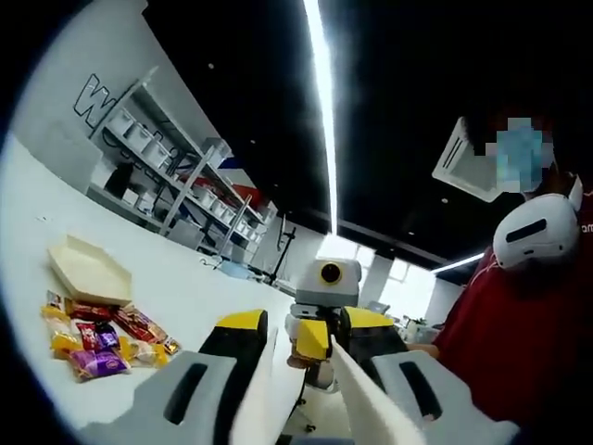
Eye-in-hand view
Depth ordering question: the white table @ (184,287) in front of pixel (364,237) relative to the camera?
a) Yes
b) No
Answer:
a
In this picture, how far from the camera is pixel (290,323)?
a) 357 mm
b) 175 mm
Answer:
b
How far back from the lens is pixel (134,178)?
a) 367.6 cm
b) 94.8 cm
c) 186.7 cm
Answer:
c
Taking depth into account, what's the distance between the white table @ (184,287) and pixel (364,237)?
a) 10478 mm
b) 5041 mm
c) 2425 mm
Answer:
b
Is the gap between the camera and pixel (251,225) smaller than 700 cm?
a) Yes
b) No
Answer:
a
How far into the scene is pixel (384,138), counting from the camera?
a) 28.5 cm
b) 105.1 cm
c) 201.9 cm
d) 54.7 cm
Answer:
c
